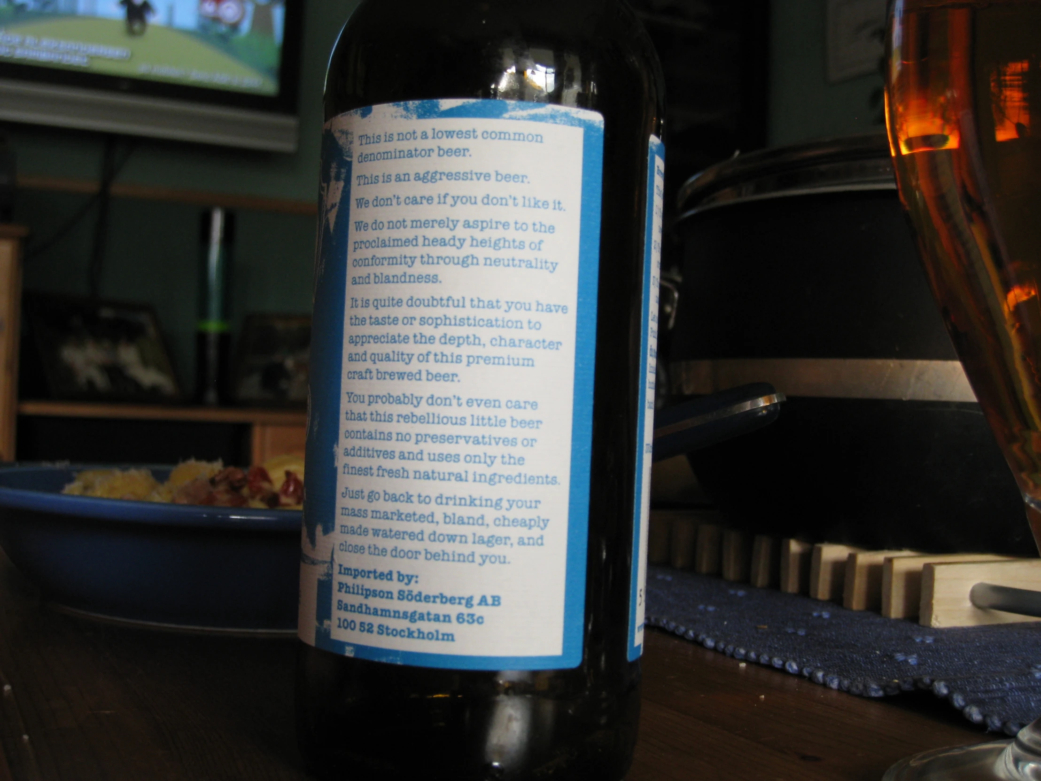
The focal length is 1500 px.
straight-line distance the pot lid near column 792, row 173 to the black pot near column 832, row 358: 0.092 m
